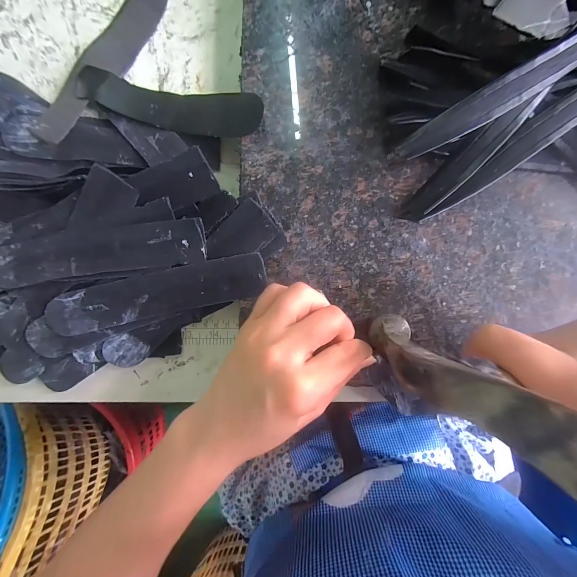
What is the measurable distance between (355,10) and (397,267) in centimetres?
21.1

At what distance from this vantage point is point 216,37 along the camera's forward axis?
0.821 feet

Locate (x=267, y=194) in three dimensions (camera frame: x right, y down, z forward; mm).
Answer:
(-18, -78, 226)

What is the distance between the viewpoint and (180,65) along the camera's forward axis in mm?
251

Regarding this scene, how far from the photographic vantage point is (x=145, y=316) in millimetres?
230

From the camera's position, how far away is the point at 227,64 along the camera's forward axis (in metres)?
0.250

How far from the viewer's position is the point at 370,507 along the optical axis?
9.63 inches

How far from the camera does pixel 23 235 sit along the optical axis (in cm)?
23.1

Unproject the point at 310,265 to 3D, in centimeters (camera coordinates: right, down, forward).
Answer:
(1.8, -1.9, 22.5)

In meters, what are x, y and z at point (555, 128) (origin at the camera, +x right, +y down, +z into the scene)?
(0.193, -0.116, 0.197)

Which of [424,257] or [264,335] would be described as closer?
[264,335]

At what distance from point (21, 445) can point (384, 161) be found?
0.862m

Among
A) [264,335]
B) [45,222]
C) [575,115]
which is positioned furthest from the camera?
[45,222]

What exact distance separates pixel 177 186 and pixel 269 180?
2.84 inches

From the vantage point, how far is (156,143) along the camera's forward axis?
9.46 inches

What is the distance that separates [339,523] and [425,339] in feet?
0.588

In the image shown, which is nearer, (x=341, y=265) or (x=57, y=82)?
(x=341, y=265)

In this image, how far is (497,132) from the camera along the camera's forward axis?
0.653ft

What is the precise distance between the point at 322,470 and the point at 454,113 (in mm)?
355

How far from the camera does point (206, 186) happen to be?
0.208m

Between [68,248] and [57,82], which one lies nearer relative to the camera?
[68,248]

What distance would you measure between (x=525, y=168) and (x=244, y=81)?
0.237m

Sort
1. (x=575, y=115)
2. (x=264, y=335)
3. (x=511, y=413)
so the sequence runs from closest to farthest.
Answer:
(x=511, y=413) < (x=264, y=335) < (x=575, y=115)
